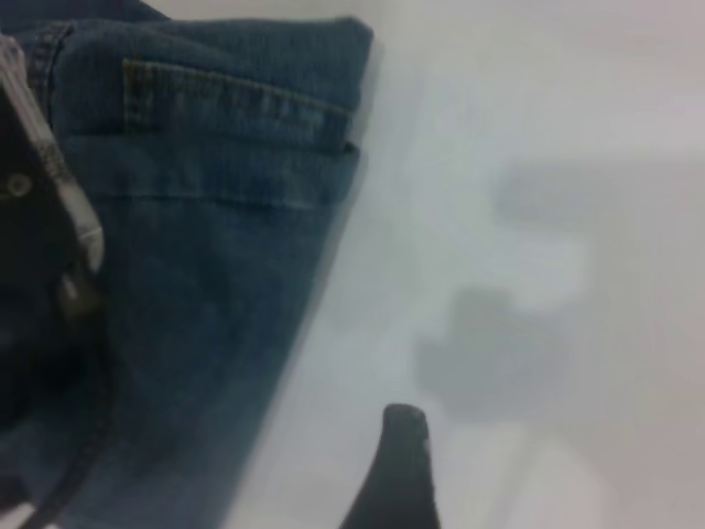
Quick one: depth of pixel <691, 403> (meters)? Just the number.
0.271

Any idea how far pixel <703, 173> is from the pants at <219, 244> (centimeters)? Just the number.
19.4

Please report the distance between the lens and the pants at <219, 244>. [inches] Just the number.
10.7

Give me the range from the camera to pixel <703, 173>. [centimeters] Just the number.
26.7

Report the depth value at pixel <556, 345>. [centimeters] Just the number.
27.7

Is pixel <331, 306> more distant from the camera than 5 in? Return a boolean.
True

